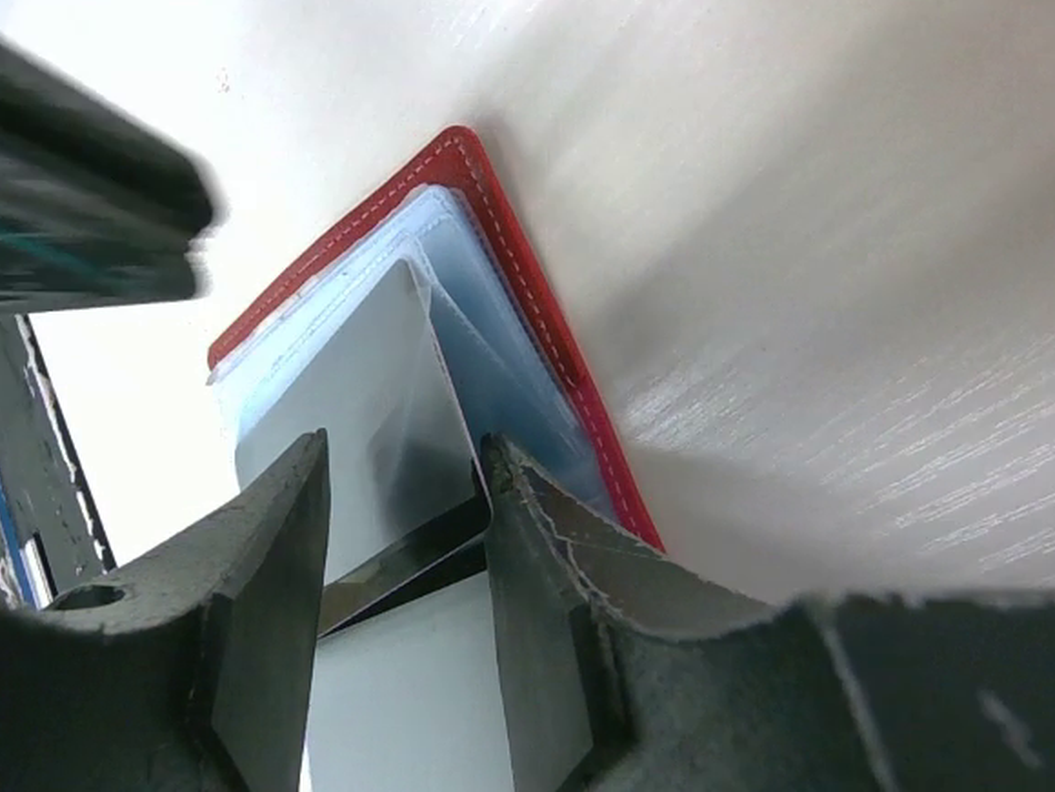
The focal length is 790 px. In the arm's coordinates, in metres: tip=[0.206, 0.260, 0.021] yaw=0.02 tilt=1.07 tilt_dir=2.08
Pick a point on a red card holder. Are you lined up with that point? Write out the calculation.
Red card holder: at (452, 164)
Where the gripper would land, going straight down: (416, 444)
Error right in the picture ≈ 0.001 m
Error up in the picture ≈ 0.056 m
Picture right, in the arm's axes = (cos(yaw), sin(yaw)) = (cos(0.02), sin(0.02)) = (1.000, 0.020)
Picture up, in the arm's axes = (-sin(yaw), cos(yaw)) = (-0.020, 1.000)
Move = error right × picture right + error up × picture up = 0.001 × (1.000, 0.020) + 0.056 × (-0.020, 1.000) = (0.000, 0.056) m
Goal = tip + move = (0.206, 0.260) + (0.000, 0.056) = (0.206, 0.316) m
Distance to move = √(0.000² + 0.056²) = 0.056 m
Lined up (within 0.02 m)? 0.056 ≥ 0.02, so no
